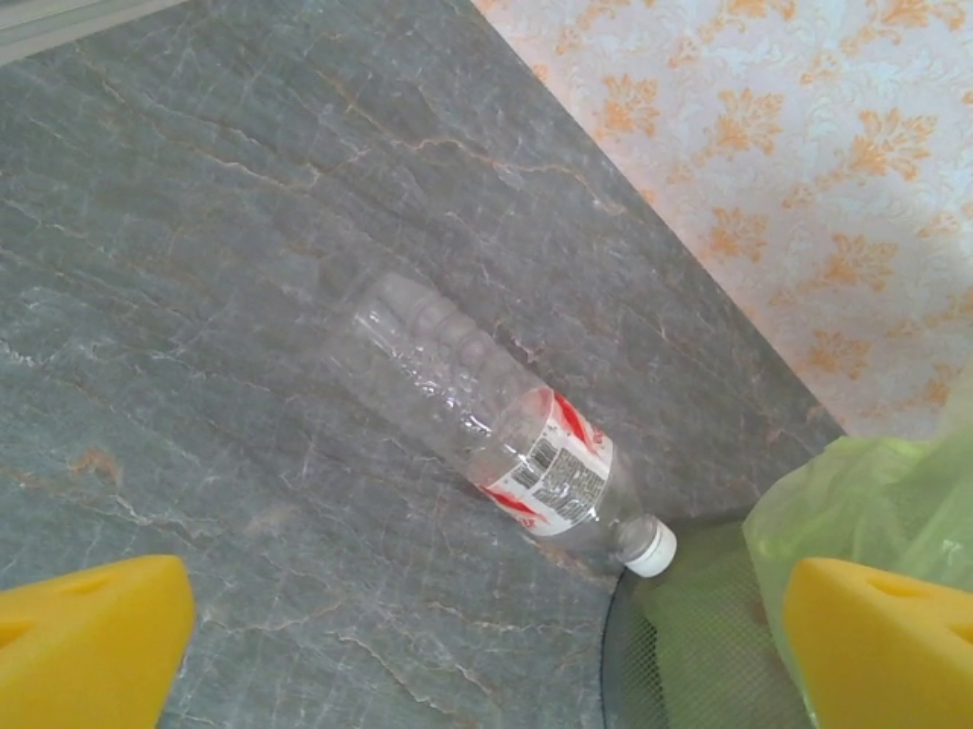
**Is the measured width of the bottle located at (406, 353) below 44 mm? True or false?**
False.

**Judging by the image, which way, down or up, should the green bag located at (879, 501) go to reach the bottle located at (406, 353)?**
Up.

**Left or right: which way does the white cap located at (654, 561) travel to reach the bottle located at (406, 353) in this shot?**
Left.

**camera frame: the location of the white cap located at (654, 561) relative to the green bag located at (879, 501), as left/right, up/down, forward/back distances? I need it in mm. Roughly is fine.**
Left by 72 mm, down by 52 mm and forward by 83 mm.

